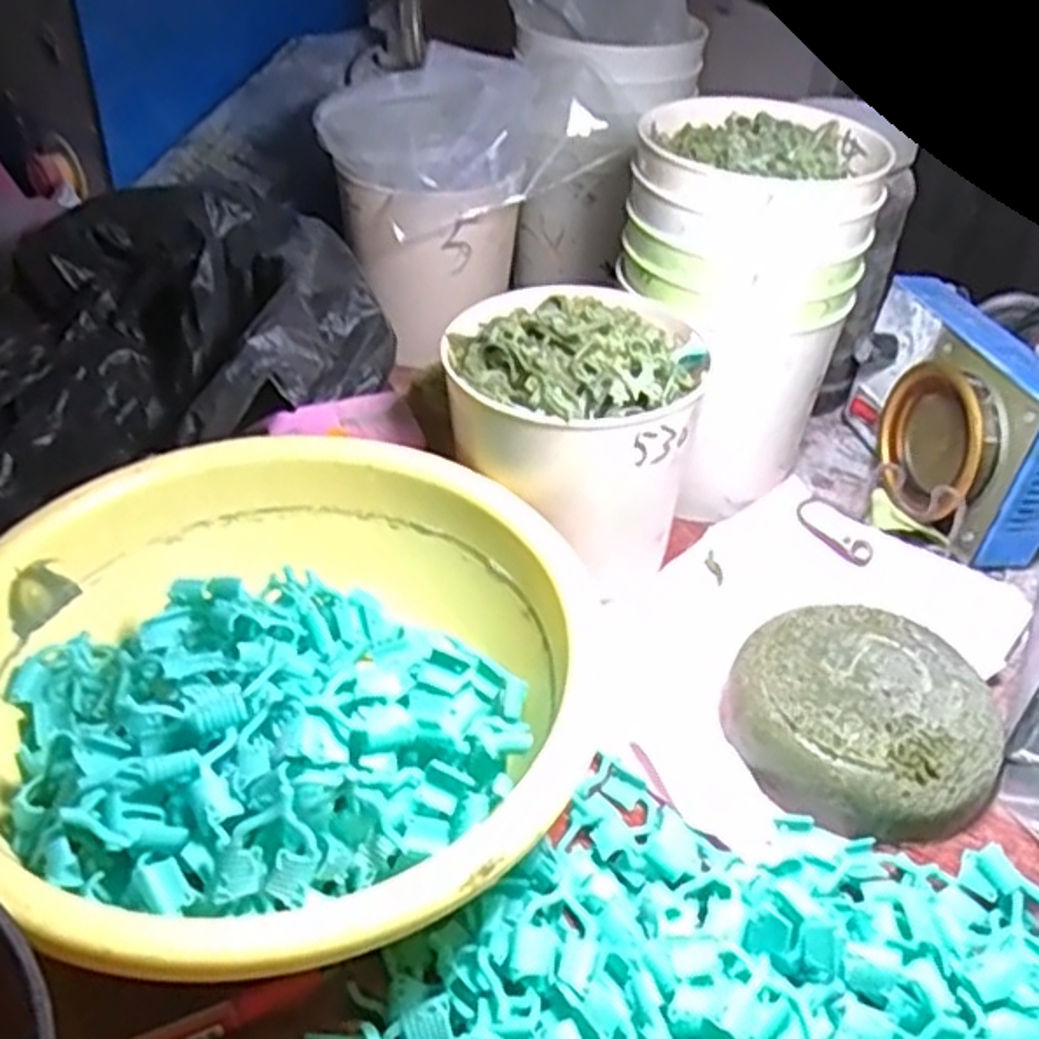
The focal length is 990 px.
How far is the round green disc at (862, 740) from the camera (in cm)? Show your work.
Endpoints: (722, 724), (1005, 724)
Physical span ≈ 11.4 cm
Apparent span = 1005 − 722 = 283 px
Depth = focal length × physical span ÷ apparent span = 990 × 11.4 ÷ 283 = 39.9 cm
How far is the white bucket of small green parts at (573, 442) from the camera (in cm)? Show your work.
Endpoints: (607, 288), (607, 596)
Physical span ≈ 14.0 cm
Apparent span = 596 − 288 = 308 px
Depth = focal length × physical span ÷ apparent span = 990 × 14.0 ÷ 308 = 45.0 cm
